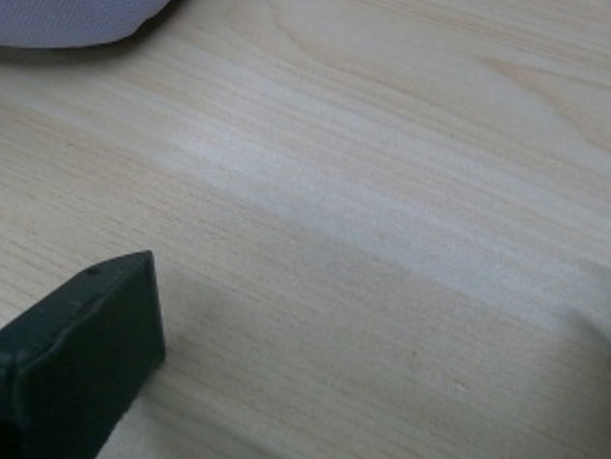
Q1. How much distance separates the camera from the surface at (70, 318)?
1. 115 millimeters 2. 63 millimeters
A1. 2

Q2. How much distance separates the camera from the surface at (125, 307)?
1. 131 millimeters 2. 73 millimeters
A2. 2

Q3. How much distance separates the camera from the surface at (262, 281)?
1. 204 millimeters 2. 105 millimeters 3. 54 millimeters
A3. 2

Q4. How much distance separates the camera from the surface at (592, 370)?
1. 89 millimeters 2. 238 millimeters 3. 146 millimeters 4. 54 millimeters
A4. 1

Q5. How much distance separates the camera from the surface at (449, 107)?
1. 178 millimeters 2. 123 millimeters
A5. 2

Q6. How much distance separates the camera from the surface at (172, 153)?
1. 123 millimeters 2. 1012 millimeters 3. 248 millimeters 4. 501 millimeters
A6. 1

